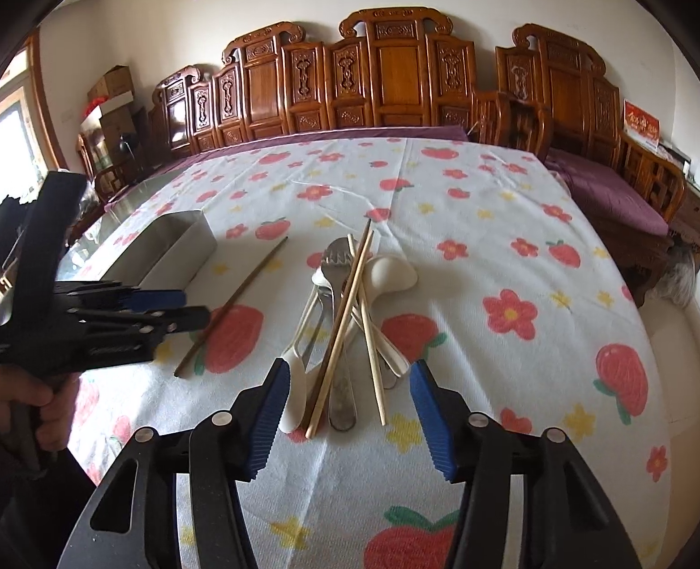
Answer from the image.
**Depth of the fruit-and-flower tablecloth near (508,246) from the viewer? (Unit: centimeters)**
28.1 centimeters

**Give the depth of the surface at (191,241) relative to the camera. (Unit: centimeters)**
29.8 centimeters

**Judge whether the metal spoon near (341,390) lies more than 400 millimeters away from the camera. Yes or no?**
no

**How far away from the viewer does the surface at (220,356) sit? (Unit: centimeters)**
22.3 centimeters

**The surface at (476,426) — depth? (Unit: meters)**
0.074 meters

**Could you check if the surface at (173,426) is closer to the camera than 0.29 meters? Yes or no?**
yes

